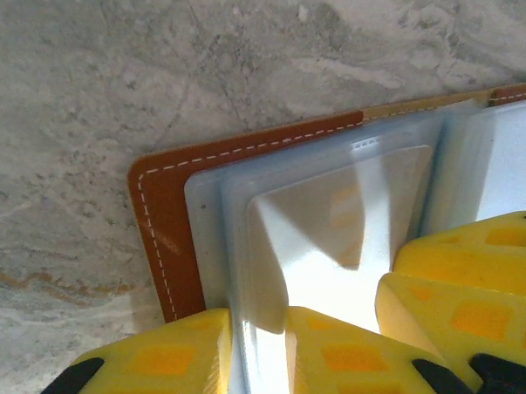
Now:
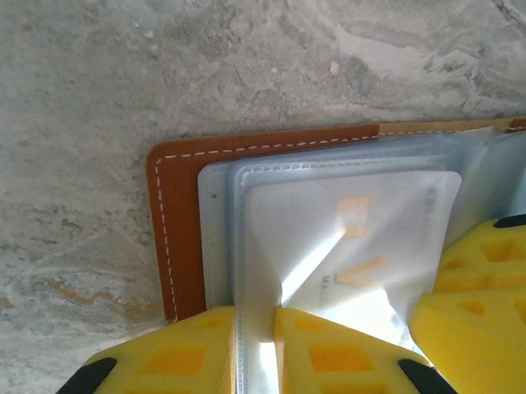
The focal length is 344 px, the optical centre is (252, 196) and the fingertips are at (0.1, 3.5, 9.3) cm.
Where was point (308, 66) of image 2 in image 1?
[274, 10]
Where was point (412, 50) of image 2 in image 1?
[386, 1]
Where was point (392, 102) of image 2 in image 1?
[364, 59]
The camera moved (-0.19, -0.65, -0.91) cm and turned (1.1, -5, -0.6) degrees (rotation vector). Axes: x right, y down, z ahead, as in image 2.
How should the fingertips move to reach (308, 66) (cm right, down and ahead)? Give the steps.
Same point in image 1: (274, 10)
Lens distortion: small
Without the rotation = (274, 10) rotated by (-1.1, 5, 0.6) degrees = (306, 17)
Shift in y = 17 - 66 = -49 px
Pixels from centre = 17 - 196 = -179 px
Depth = (focal length · move down - pixels from centre · move ahead) / shift = (344 · (-0.65) - (-179) · (-0.91)) / (-49) = (-223.6 - 162.89) / (-49) = -386.49 / (-49) = 7.9 cm
Right of the camera = (x - centre x) · depth / focal length = (308 - 252) · 7.9 / 344 = 1.3 cm
Down from the camera = (y - centre y) · depth / focal length = (66 - 196) · 7.9 / 344 = -3.0 cm
From the fingertips = (right, down, depth) - fingertips = (1.3, -3.0, 7.9) - (0.1, 3.5, 9.3) = (1.2, -6.5, -1.4) cm
Between the fingers? no
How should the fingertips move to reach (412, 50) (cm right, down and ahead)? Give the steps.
Same point in image 1: (386, 1)
Lens distortion: small
Without the rotation = (386, 1) rotated by (-1.1, 5, 0.6) degrees = (422, 4)
Shift in y = 4 - 50 = -46 px
Pixels from centre = 4 - 196 = -192 px
Depth = (focal length · move down - pixels from centre · move ahead) / shift = (344 · (-0.65) - (-192) · (-0.91)) / (-46) = (-223.6 - 174.72) / (-46) = -398.32 / (-46) = 8.7 cm
Right of the camera = (x - centre x) · depth / focal length = (412 - 252) · 8.7 / 344 = 4.0 cm
Down from the camera = (y - centre y) · depth / focal length = (50 - 196) · 8.7 / 344 = -3.7 cm
From the fingertips = (right, down, depth) - fingertips = (4.0, -3.7, 8.7) - (0.1, 3.5, 9.3) = (3.9, -7.2, -0.6) cm
Between the fingers? no
